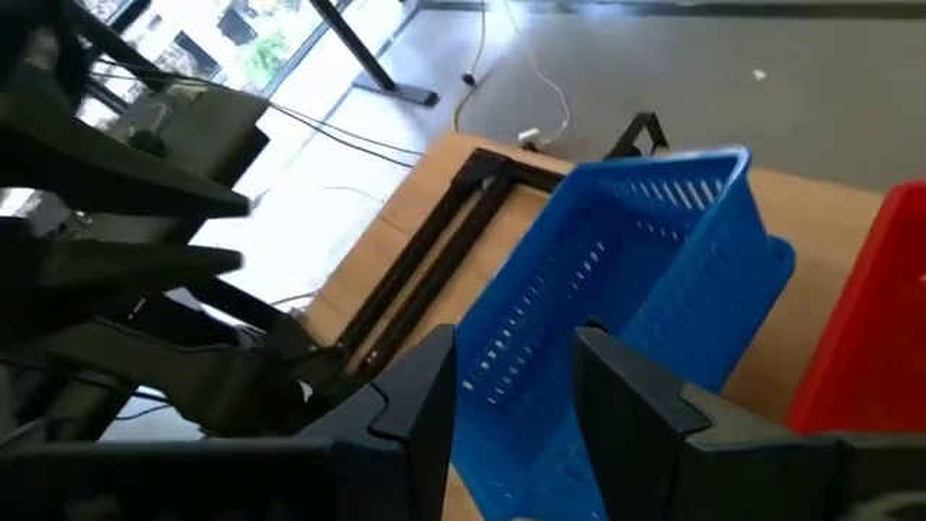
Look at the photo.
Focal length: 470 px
### Is the gap between the fingertips and the red basket seen at 863,384 smaller than 10 centimeters?
No

### can u tell if the blue basket seen at 647,253 is left or right of gripper
Right

### Along the approach direction, how far must the gripper still advance to reach the blue basket seen at 647,253? Give it in centimetres.
18.5 centimeters

